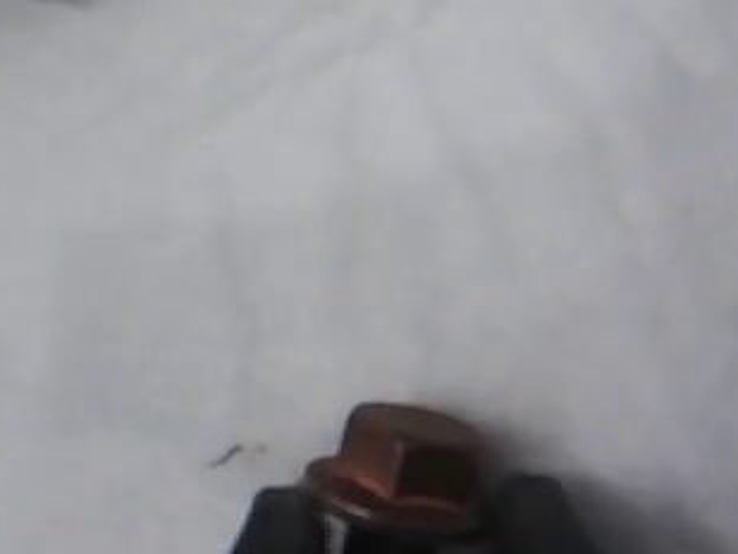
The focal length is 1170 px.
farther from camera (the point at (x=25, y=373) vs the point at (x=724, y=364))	the point at (x=25, y=373)
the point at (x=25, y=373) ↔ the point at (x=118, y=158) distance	0.03 m
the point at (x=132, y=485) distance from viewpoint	0.14 m
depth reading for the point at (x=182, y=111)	0.14 m
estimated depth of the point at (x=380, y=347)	0.13 m
